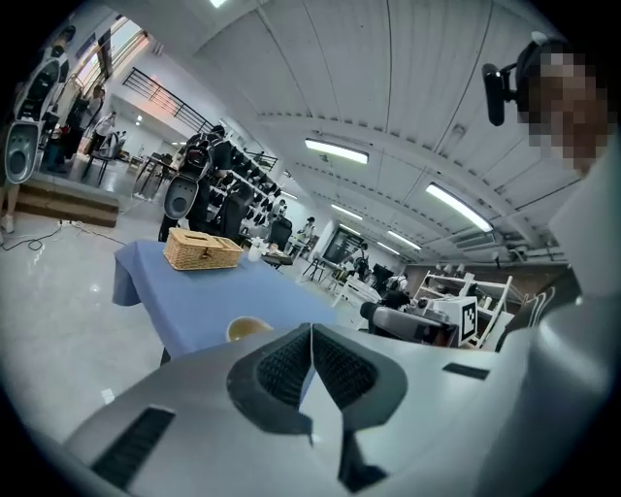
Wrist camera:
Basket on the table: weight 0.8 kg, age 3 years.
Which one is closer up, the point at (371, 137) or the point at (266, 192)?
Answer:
the point at (371, 137)
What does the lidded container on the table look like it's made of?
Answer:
It looks like it's made of woven wicker.
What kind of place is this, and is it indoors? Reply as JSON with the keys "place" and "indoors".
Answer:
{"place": "large workshop-like room", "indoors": true}
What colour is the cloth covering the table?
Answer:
Muted blue
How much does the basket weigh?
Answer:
The basket weighs 0.8 kg.
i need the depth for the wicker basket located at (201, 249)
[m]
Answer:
~0.43 m
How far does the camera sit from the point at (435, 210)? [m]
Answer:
~2.49 m
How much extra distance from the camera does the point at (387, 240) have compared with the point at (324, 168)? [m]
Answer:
~0.85 m
